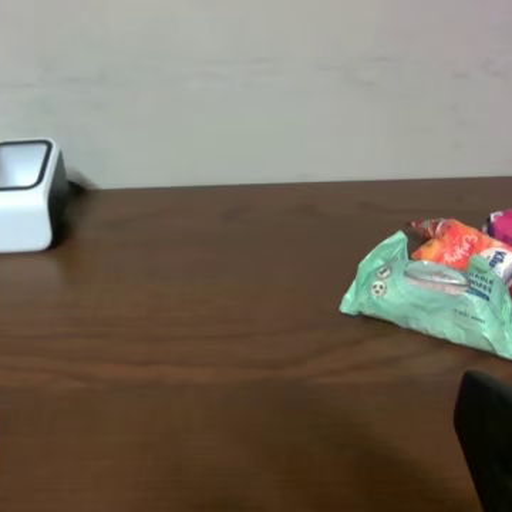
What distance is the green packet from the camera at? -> 13.0 inches
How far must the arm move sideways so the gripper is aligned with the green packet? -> 6.7 inches to the right
